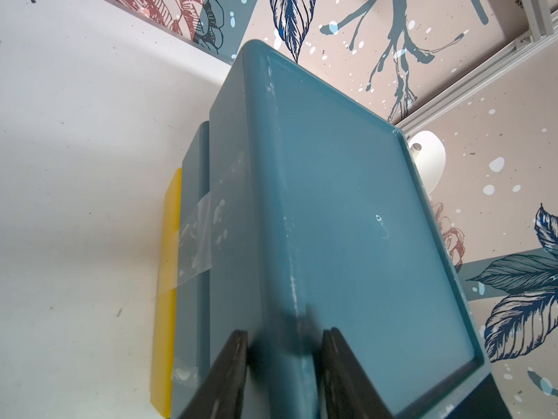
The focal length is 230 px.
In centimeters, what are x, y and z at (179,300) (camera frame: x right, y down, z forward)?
(-7.6, 6.5, 18.3)

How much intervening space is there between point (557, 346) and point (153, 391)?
0.753 m

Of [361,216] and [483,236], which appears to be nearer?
[361,216]

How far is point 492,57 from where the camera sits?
1.911ft

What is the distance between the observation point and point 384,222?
0.164 metres

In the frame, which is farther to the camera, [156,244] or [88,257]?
[156,244]

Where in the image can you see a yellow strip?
(167, 290)

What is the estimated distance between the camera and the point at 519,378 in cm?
51.9

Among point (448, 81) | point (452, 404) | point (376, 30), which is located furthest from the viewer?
point (448, 81)

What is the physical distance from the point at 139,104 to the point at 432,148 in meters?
0.565

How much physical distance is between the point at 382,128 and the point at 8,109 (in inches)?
14.91

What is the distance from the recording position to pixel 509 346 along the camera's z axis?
536 mm

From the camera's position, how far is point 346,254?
12.8 centimetres

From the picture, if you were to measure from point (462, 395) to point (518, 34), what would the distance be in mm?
821

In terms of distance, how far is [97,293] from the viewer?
23.6 cm

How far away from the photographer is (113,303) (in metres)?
0.240

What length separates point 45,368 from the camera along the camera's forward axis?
0.201 m

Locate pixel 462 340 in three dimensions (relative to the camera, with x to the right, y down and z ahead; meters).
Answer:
(0.134, 0.089, 0.167)
